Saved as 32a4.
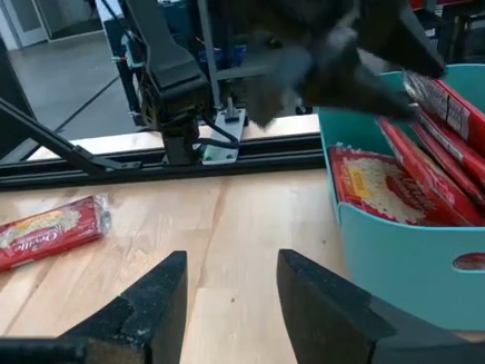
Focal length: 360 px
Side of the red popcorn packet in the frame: left.
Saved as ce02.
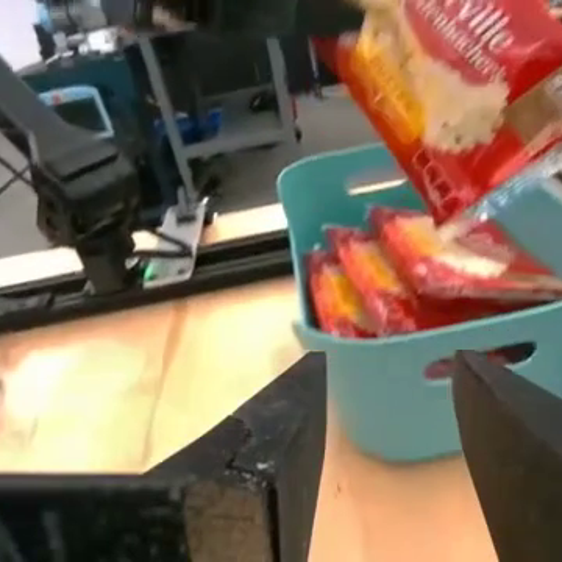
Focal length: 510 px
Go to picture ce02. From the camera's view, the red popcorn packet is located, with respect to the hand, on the right.
